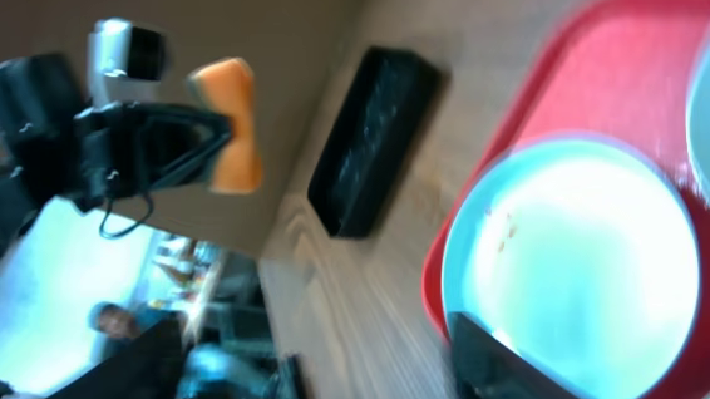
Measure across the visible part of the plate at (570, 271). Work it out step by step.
Actual span: about 17.5 cm
Edges: (472, 189), (690, 327)
Span in pixels = sqrt((690 - 472)^2 + (327 - 189)^2) = 258 px
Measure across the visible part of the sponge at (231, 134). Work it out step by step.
Actual span: about 9.7 cm
Edges: (216, 62), (244, 192)
Span in pixels = sqrt((244 - 216)^2 + (192 - 62)^2) = 133 px
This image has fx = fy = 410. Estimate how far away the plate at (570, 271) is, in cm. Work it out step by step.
Depth = focal length * actual span / span in pixels = 410 * 17.5 / 258 = 27.8 cm
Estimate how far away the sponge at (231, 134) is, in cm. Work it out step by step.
Depth = focal length * actual span / span in pixels = 410 * 9.7 / 133 = 29.9 cm
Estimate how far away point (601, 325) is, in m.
0.247
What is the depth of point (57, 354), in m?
3.018
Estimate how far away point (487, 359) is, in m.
0.071
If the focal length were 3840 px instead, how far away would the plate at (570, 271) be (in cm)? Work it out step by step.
Depth = focal length * actual span / span in pixels = 3840 * 17.5 / 258 = 260.5 cm
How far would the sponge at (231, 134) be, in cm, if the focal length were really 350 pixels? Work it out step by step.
Depth = focal length * actual span / span in pixels = 350 * 9.7 / 133 = 25.5 cm
